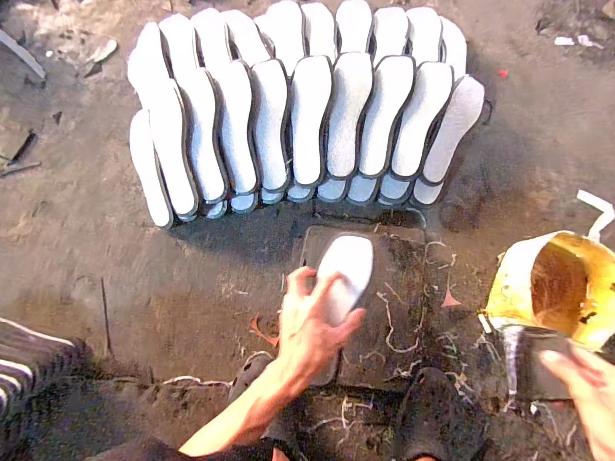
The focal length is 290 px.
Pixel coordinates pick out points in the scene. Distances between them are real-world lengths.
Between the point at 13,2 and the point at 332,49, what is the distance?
35.53 inches

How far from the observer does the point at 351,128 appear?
56.7 centimetres

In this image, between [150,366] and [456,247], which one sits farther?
[456,247]

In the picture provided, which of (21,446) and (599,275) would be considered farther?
(599,275)

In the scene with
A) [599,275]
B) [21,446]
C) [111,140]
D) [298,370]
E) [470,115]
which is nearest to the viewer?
[298,370]

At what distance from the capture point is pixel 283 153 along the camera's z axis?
0.571 m

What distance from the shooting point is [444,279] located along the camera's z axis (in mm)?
594

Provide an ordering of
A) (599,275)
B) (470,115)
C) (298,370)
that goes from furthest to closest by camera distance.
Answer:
(470,115)
(599,275)
(298,370)

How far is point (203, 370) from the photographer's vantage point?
1.843 ft

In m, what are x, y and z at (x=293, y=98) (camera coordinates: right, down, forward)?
(-0.028, -0.256, 0.566)

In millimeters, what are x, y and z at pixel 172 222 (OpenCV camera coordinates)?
(-275, -17, 597)

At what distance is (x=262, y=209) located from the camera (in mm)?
601

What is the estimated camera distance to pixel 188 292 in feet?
1.967

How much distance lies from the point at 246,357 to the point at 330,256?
0.854 ft

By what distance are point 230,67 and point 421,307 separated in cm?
59.6

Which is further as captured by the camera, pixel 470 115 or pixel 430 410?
pixel 470 115

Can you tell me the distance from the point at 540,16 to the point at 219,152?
890 mm

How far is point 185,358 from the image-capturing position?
1.870 feet

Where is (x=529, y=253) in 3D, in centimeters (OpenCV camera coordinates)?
(38.8, 4.1, 50.8)

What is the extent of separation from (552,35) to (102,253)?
3.941 ft

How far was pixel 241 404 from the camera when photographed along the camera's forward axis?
38.3 cm

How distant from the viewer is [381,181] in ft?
1.930

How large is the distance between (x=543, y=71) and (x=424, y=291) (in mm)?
636
